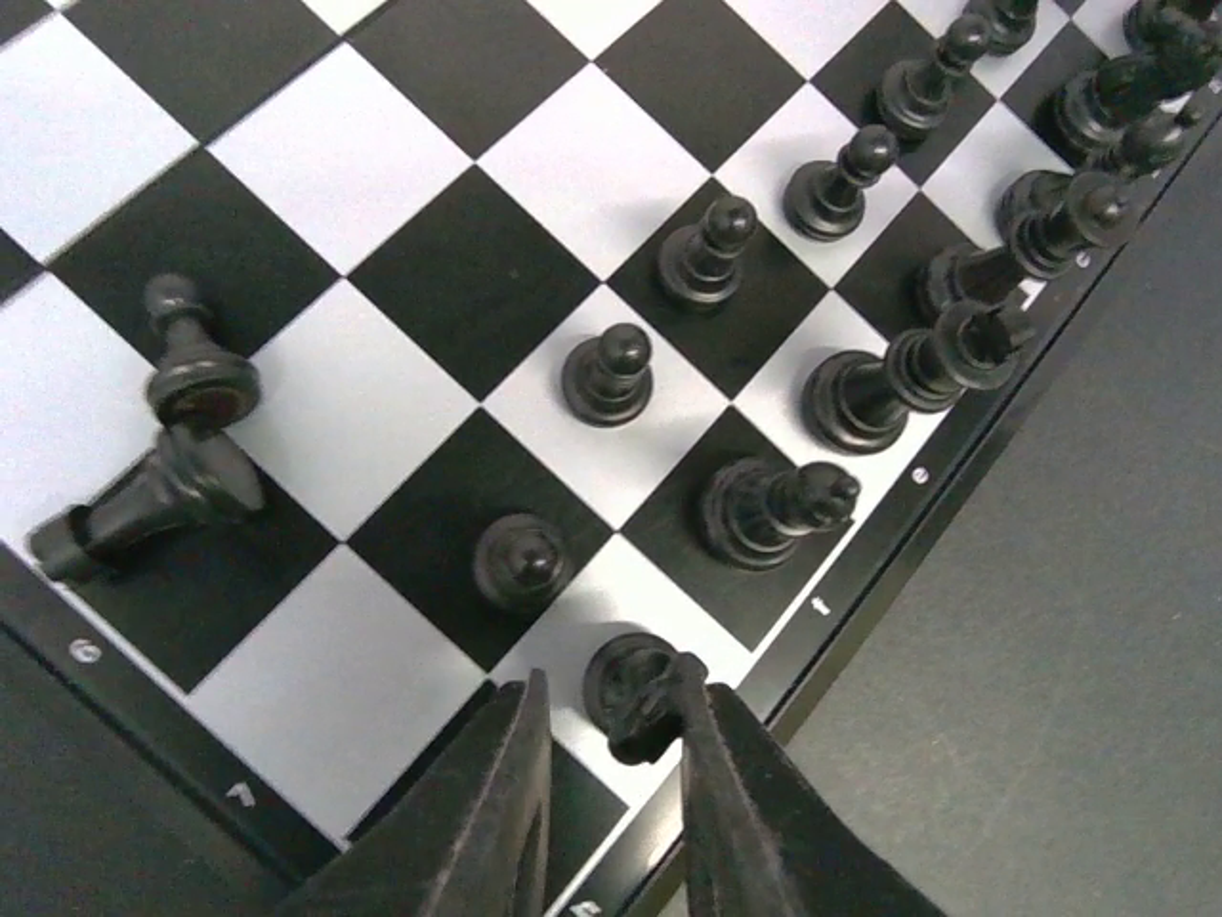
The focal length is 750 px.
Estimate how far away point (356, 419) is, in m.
0.122
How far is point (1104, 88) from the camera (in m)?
0.152
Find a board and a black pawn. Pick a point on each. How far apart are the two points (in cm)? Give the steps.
Board: at (413, 195), depth ≈ 13.0 cm
Black pawn: at (825, 195), depth ≈ 13.6 cm
Difference in the image plane ≈ 7.4 cm
Depth difference = 13.6 - 13.0 = 0.6 cm
Total distance = √(difference in the image plane² + depth difference²) = √(7.4² + 0.6²) = 7.4 cm
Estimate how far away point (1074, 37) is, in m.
0.167
